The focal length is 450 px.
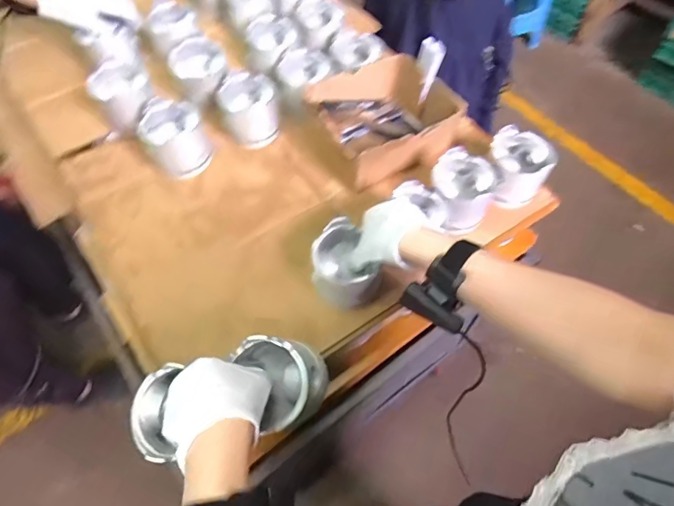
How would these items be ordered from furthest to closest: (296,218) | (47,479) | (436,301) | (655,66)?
1. (655,66)
2. (47,479)
3. (296,218)
4. (436,301)

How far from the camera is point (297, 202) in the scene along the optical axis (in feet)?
2.235

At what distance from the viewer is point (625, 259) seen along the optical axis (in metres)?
1.680

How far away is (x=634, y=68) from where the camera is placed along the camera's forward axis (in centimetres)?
193.4

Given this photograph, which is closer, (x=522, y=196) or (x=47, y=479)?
(x=522, y=196)

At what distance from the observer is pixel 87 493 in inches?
52.41

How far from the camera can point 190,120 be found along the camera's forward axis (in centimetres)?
68.8

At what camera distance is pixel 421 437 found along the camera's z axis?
113.5cm

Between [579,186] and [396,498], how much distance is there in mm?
1307

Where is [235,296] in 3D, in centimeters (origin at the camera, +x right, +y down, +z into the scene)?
(-13.3, 5.7, 59.5)

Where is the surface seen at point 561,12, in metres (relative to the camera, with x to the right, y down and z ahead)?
(1.025, -1.099, 2.062)

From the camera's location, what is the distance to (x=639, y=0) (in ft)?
6.705

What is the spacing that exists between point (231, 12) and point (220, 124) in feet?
1.063

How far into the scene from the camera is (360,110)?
752 mm

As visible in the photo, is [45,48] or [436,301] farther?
[45,48]

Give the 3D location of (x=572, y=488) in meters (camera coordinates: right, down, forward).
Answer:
(0.140, 0.140, 0.269)

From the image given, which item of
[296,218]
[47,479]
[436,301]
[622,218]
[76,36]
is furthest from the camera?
[622,218]

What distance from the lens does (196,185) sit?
716mm

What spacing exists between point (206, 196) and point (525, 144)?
1.648ft

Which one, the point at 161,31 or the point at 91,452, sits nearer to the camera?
the point at 161,31

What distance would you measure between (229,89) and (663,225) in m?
1.694

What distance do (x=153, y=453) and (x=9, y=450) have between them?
3.762 feet

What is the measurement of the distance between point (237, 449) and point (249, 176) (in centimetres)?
48.1
